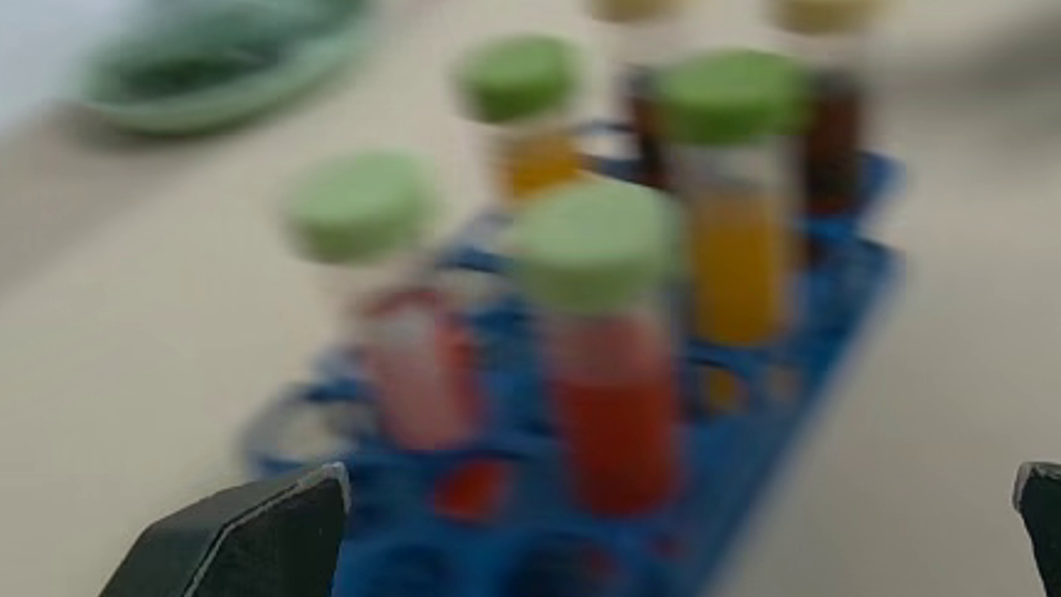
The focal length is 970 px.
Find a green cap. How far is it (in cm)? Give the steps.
Location: (364, 207)
Opposite edges: (291, 225), (431, 190)
Apparent span = √((431 - 291)² + (225 - 190)²) = 144 px
Real span ≈ 3.5 cm
Distance from the camera = focal length · real span / apparent span = 970 · 3.5 / 144 = 23.6 cm
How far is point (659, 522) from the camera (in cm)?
23.9
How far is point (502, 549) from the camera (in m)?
0.232
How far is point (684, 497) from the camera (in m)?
0.247
